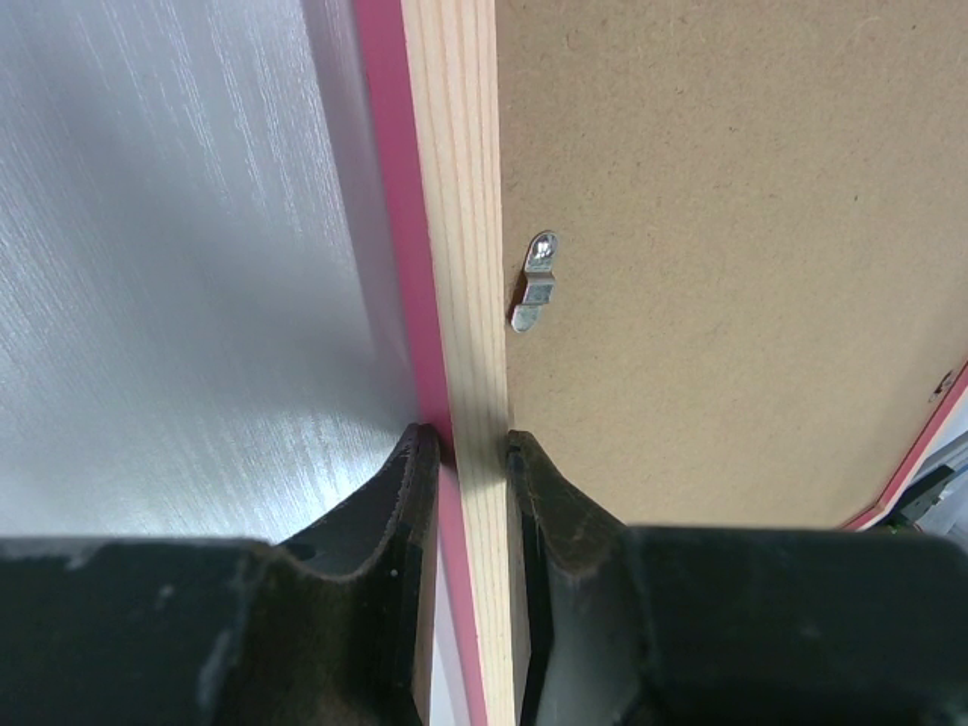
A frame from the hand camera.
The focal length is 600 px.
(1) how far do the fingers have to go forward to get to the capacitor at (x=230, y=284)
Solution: Not in view.
